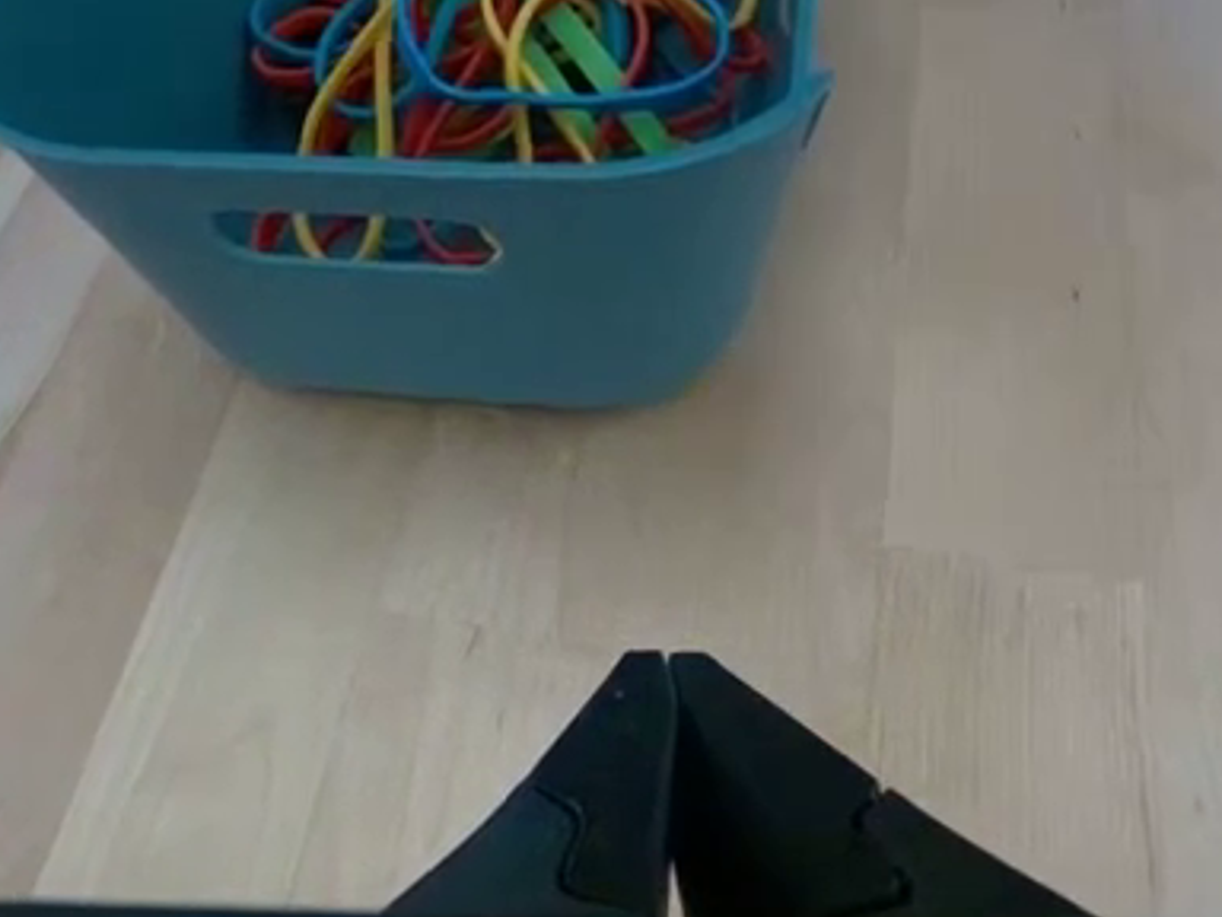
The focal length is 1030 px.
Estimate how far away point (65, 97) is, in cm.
19.2
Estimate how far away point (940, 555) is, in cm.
19.5
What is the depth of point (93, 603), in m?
0.21
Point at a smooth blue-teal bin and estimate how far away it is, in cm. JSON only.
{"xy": [97, 52], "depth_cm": 20.0}
